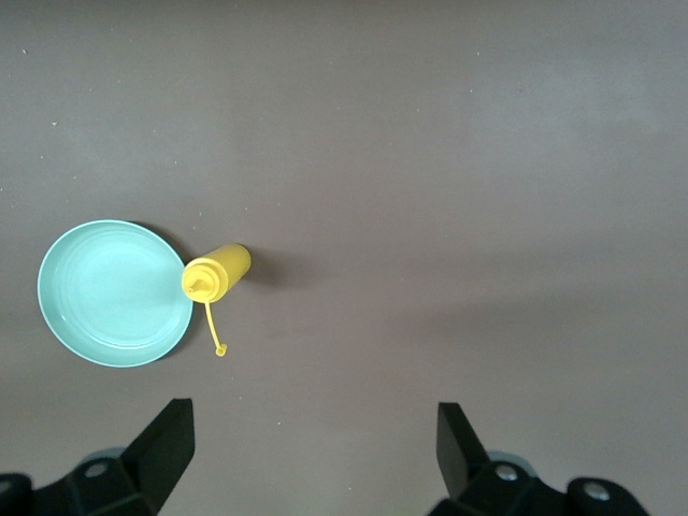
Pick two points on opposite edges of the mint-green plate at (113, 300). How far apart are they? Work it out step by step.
True size ~ 19.7 cm
Edges: (96, 221), (130, 366)
Size in pixels = sqrt((130 - 96)**2 + (366 - 221)**2) = 149 px
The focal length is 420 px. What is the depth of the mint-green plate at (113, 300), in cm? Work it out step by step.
Distance from the camera = focal length * true size / size in pixels = 420 * 19.7 / 149 = 55.5 cm
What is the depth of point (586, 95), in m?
0.539
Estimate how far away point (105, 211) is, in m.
0.543
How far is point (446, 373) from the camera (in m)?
0.599
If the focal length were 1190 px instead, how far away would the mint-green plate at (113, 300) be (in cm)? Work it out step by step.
Distance from the camera = focal length * true size / size in pixels = 1190 * 19.7 / 149 = 157.3 cm
